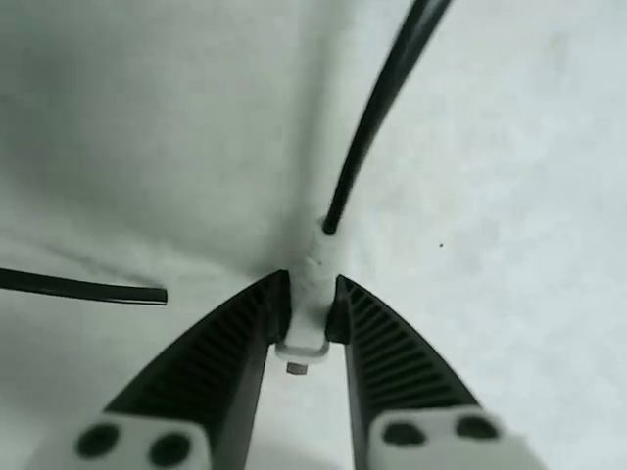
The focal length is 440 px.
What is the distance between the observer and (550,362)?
14.8cm

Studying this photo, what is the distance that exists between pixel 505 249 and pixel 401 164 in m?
0.039

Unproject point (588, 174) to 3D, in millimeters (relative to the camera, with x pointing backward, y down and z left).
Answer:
(-102, -12, -64)

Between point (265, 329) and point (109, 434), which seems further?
point (265, 329)

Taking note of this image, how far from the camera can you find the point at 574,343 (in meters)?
0.141

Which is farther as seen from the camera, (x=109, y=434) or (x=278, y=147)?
(x=278, y=147)

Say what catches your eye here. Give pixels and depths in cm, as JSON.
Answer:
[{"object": "white plug", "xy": [313, 257], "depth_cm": 11.7}]

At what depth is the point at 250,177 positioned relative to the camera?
0.105 metres

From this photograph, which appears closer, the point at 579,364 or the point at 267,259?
the point at 267,259

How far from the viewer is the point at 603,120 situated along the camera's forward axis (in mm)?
94

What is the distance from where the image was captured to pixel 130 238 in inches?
4.69

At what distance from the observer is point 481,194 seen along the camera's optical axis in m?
0.106

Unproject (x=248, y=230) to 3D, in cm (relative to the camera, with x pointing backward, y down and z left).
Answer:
(-11.5, 0.0, 1.5)

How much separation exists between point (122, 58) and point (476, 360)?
0.135m

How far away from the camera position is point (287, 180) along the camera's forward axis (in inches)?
4.13

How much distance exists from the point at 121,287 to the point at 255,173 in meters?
0.052

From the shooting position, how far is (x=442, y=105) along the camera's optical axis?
0.303 feet

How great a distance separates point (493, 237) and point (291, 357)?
6.3 centimetres
